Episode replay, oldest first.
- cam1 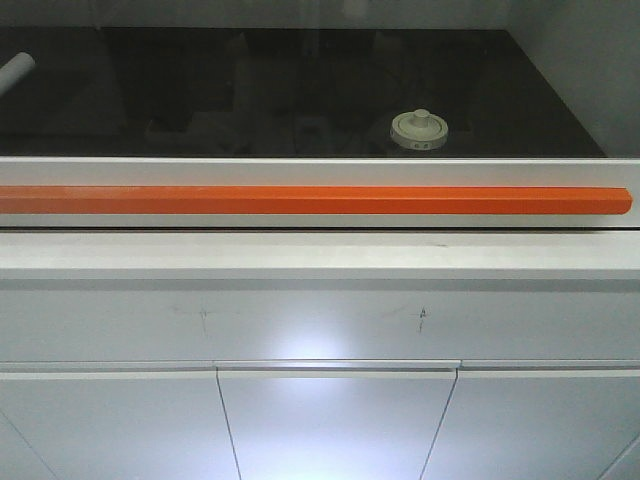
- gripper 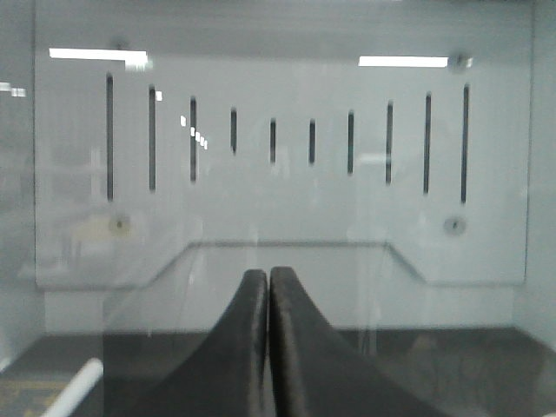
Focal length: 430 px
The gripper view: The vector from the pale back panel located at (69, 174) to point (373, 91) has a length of 767 mm.
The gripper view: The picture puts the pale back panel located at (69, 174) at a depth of 1035 mm.
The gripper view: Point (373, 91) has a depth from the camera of 1082 mm.
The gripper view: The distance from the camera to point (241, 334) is 83 mm.
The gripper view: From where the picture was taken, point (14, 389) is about 800 mm away.
